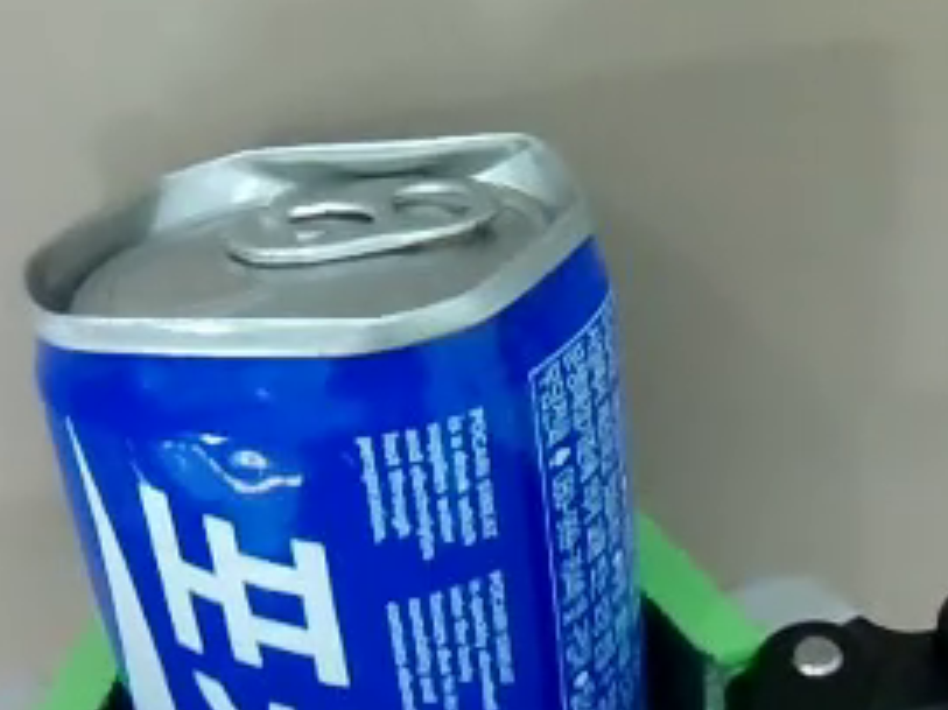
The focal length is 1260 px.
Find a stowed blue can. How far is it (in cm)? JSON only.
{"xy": [330, 365], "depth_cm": 8.9}
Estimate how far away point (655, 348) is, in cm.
14.2
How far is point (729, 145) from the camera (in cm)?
13.5
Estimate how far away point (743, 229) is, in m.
0.14
